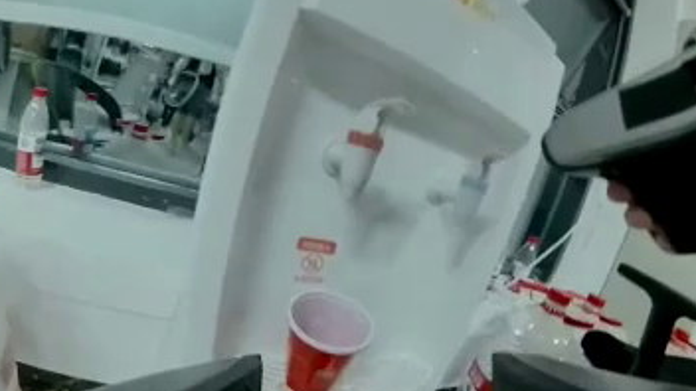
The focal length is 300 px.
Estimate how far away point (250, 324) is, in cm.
24.1
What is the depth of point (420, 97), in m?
0.252
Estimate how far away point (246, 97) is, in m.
0.167
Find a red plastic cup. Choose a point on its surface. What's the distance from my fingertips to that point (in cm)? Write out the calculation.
Where the fingertips would meet: pixel (405, 347), depth: about 11.0 cm
Red plastic cup: pixel (331, 324), depth: about 26.6 cm
Forward = object depth - fingertip depth = 26.6 - 11.0 = 15.6 cm
Right of the fingertips: about -5.8 cm
Down from the fingertips: about 5.3 cm
Straight-line distance = sqrt(forward^2 + right^2 + down^2) = sqrt(15.6^2 + (-5.8)^2 + 5.3^2) = 17.5 cm
